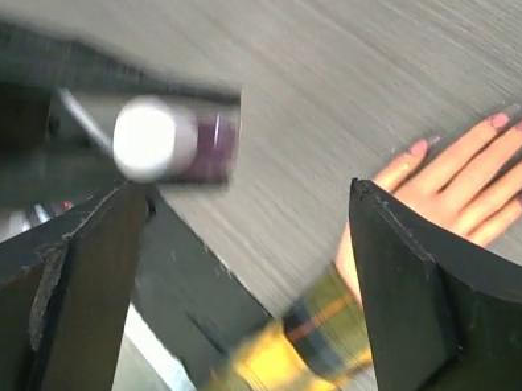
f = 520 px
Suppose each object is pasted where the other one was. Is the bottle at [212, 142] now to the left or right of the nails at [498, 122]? right
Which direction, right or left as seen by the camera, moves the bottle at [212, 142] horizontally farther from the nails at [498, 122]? left
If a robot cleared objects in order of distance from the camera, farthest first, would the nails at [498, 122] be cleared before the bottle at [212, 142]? yes
